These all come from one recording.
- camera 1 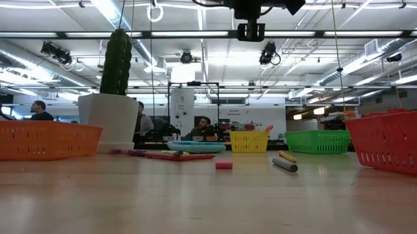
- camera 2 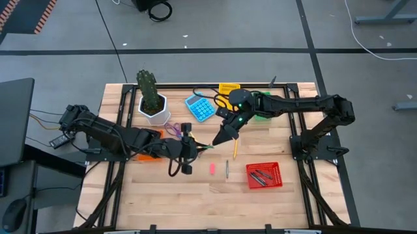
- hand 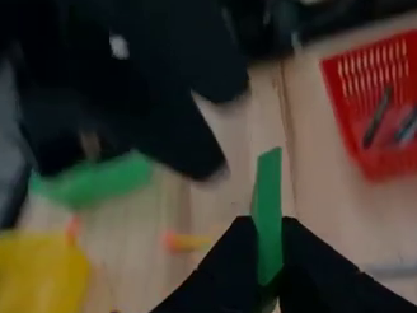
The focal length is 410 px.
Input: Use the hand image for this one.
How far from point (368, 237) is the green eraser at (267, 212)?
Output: 29.7 centimetres
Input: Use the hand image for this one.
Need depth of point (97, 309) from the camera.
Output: 43.4 centimetres
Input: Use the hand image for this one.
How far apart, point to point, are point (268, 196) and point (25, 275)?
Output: 48.2 centimetres
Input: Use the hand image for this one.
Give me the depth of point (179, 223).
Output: 46.3 centimetres
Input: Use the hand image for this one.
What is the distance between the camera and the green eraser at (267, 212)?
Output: 10.2 centimetres
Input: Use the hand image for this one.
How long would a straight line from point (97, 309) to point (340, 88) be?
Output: 35.7 centimetres
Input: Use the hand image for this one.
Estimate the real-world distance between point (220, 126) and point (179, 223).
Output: 14.4 centimetres
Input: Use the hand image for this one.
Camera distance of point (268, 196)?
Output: 10.7 centimetres
